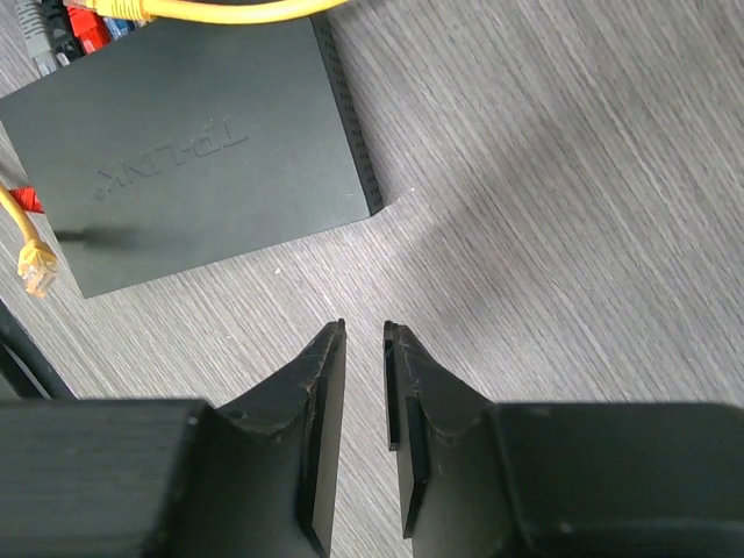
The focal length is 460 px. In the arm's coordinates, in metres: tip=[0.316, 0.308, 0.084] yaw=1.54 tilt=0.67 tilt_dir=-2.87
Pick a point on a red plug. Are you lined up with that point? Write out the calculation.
Red plug: at (88, 28)
Spot straight below the gripper: (400, 284)
Offset right in the image ≈ -0.141 m
Offset up in the image ≈ 0.112 m
Image right, in the arm's axes = (cos(yaw), sin(yaw)) = (cos(1.54), sin(1.54)) = (0.031, 1.000)
Image up, in the arm's axes = (-sin(yaw), cos(yaw)) = (-1.000, 0.031)
Move = offset right · image right + offset up · image up = -0.141 · (0.031, 1.000) + 0.112 · (-1.000, 0.031) = (-0.116, -0.138) m
New position = tip + move = (0.316, 0.308) + (-0.116, -0.138) = (0.200, 0.170) m
Distance to move = √((-0.116)² + (-0.138)²) = 0.180 m
Lined up (within 0.02 m)? 0.180 ≥ 0.02, so no
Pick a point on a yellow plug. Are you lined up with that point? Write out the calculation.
Yellow plug: at (37, 260)
Spot straight below the gripper: (400, 284)
Offset right in the image ≈ -0.156 m
Offset up in the image ≈ 0.011 m
Image right, in the arm's axes = (cos(yaw), sin(yaw)) = (cos(1.54), sin(1.54)) = (0.031, 1.000)
Image up, in the arm's axes = (-sin(yaw), cos(yaw)) = (-1.000, 0.031)
Move = offset right · image right + offset up · image up = -0.156 · (0.031, 1.000) + 0.011 · (-1.000, 0.031) = (-0.016, -0.156) m
New position = tip + move = (0.316, 0.308) + (-0.016, -0.156) = (0.300, 0.152) m
Distance to move = √((-0.016)² + (-0.156)²) = 0.157 m
Lined up (within 0.02 m)? 0.157 ≥ 0.02, so no
